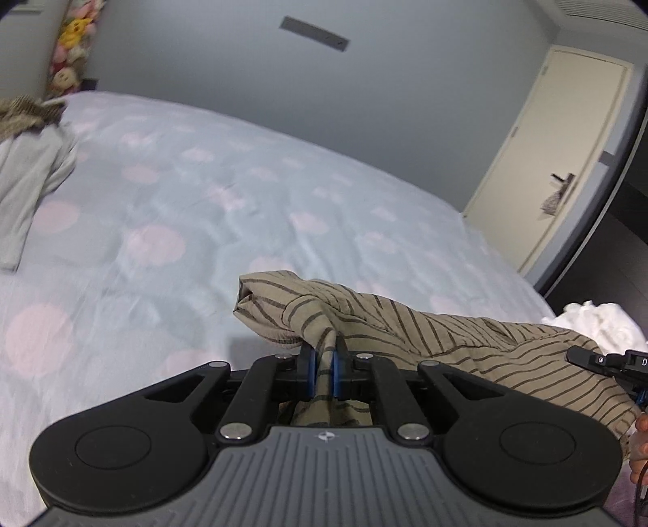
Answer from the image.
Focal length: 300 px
### Find the depth of the surface at 273,261. Measure in centimeters. Return JSON.
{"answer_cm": 36.1}

### how far away is the surface at 229,147 from the camera in this shot
Measure in centimeters. Return JSON.
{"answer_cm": 61.1}

### Please tell me the depth of the door at pixel 559,154 as seen from the camera. Measure in centimeters. Return JSON.
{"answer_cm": 137.1}

### the depth at the surface at 522,205 (centimeters)? Return JSON.
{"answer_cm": 161.8}

### In the actual world, the surface at 274,118 is how far from the door at pixel 559,154 (centimeters)? Return JSON.
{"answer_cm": 174.6}

